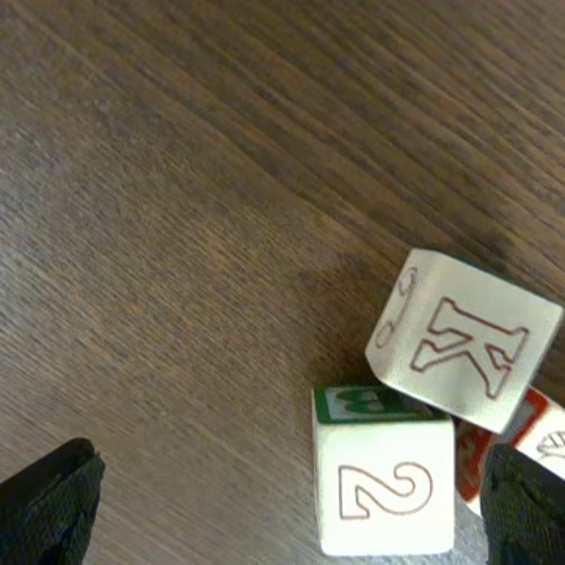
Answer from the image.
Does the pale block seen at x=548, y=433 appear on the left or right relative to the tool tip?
right
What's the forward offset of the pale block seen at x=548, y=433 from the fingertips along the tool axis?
1.4 cm
